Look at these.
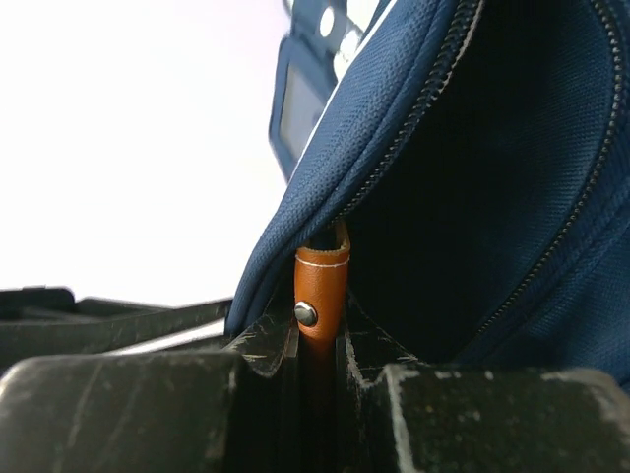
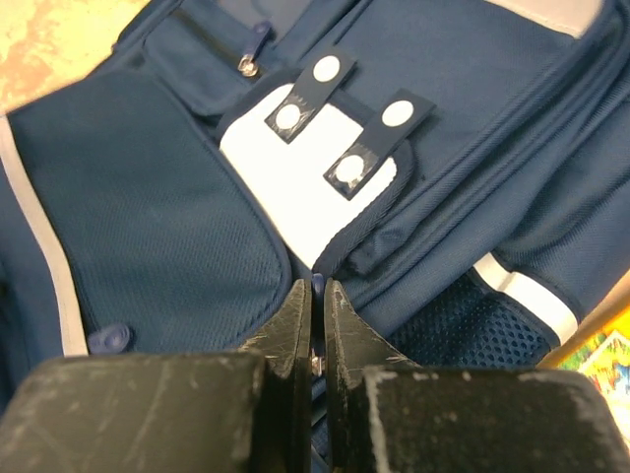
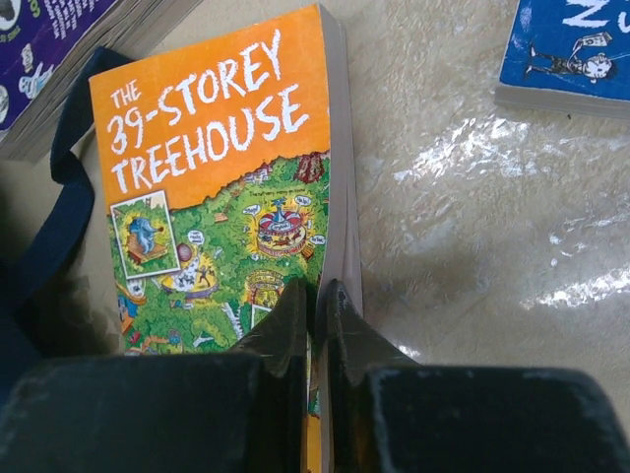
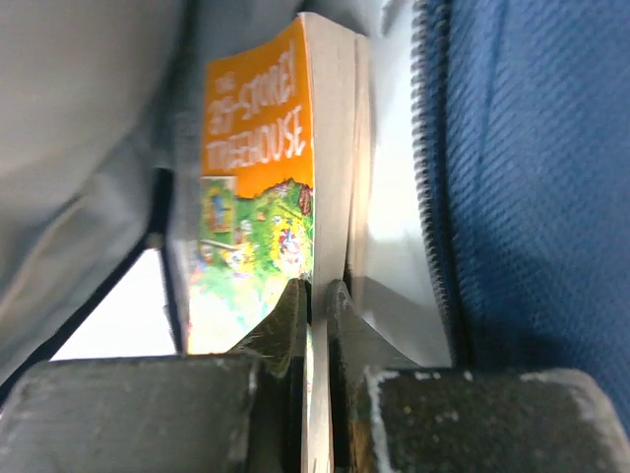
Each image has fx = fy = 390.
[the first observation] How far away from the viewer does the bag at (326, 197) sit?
That's 88 millimetres.
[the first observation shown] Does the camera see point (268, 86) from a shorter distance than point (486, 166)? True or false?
false
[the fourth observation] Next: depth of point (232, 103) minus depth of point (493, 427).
Point (232, 103) sits 135 millimetres further back.
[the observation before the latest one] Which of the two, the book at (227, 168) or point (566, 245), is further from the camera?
The book at (227, 168) is farther.
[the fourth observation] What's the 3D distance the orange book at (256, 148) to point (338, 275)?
It comes to 60 millimetres.
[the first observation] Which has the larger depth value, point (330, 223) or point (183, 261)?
It's point (183, 261).
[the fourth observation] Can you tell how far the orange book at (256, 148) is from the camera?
It's 153 millimetres away.
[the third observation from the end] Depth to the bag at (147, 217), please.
It's about 205 millimetres away.
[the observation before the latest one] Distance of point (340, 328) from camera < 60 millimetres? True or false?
false
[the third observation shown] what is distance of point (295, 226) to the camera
Somewhere near 148 millimetres.
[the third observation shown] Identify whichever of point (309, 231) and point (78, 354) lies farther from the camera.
The more distant is point (78, 354).
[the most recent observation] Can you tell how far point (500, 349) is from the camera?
It's roughly 99 millimetres from the lens.
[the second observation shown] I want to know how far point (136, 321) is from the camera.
I'd say 182 millimetres.
